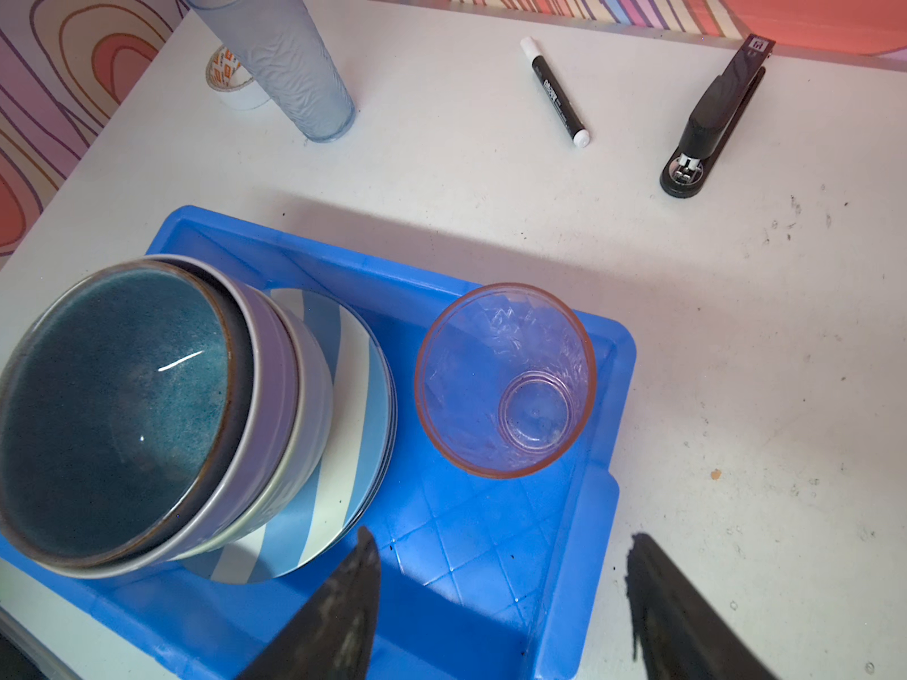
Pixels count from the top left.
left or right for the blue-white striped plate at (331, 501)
The answer is left.
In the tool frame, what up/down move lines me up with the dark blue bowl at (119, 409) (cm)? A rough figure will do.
The up/down move of the end effector in its own frame that lines it up with the dark blue bowl at (119, 409) is 6 cm down.
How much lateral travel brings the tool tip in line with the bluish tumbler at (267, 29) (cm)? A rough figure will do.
Something like 19 cm to the left.
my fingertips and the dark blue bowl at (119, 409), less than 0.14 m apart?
No.
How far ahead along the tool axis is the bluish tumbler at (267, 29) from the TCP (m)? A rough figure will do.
The bluish tumbler at (267, 29): 0.33 m.
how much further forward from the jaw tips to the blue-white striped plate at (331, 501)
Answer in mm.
Around 130 mm forward.
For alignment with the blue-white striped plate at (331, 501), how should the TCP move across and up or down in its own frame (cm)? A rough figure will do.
Move the gripper 12 cm to the left and 13 cm down.
